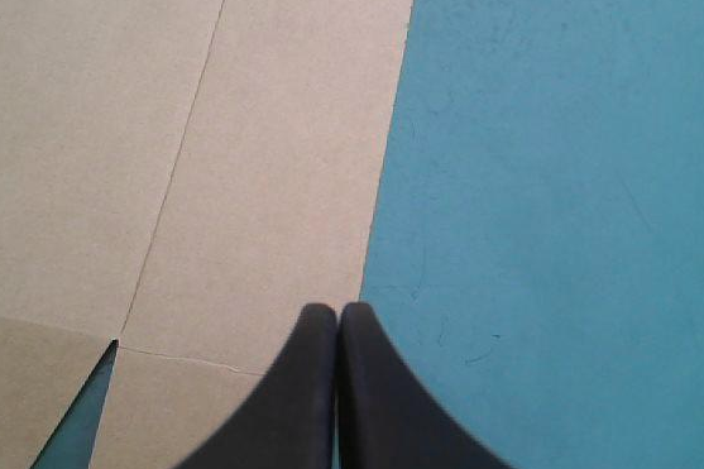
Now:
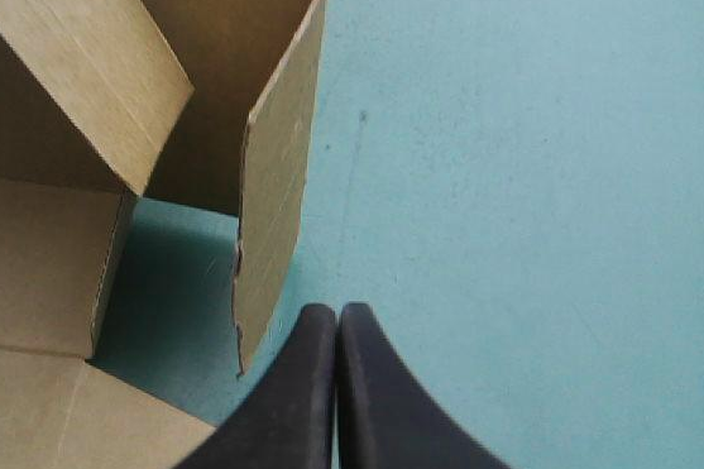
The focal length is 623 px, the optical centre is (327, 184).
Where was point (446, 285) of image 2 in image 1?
[475, 145]
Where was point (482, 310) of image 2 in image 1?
[514, 177]
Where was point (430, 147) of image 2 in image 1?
out of view
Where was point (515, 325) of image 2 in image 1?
[551, 198]
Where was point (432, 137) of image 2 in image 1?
out of view
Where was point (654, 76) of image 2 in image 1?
out of view
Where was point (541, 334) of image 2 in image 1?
[581, 210]
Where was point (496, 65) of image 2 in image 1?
out of view
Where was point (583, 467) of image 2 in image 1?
[613, 360]
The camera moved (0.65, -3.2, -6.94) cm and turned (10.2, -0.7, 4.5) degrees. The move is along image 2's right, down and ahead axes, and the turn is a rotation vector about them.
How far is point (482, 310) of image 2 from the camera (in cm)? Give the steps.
In image 1: (514, 177)
Lens distortion: small
Corrected for the turn = (514, 177) rotated by (-10.2, 0.7, -4.5) degrees = (528, 274)
Disparity in x = 528 − 482 = 46 px
Pixels from centre = 528 − 327 = 201 px
Depth = (focal length × move right − pixels from centre × move ahead) ÷ disparity = (623 × 0.65 − 201 × (-6.94)) ÷ 46 = (404.95 − (-1394.94)) ÷ 46 = 1799.89 ÷ 46 = 39.1 cm
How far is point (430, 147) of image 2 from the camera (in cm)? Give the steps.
In image 1: out of view, so can't triangulate
Depth ≈ 44.3 cm
